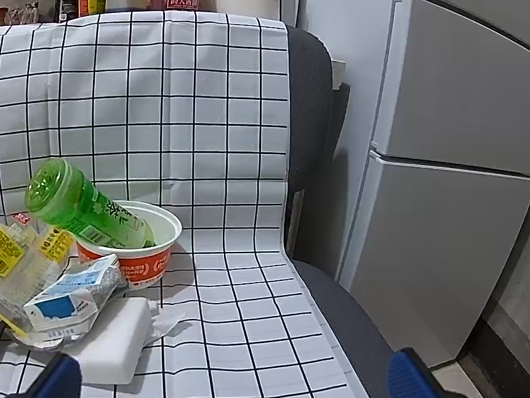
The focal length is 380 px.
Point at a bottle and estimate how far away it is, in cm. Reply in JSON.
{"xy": [79, 206], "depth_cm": 37.5}
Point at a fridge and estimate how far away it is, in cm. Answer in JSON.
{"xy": [468, 82], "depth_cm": 49.3}
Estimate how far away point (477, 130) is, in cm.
54.9
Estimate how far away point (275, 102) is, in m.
0.512
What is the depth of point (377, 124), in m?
0.552
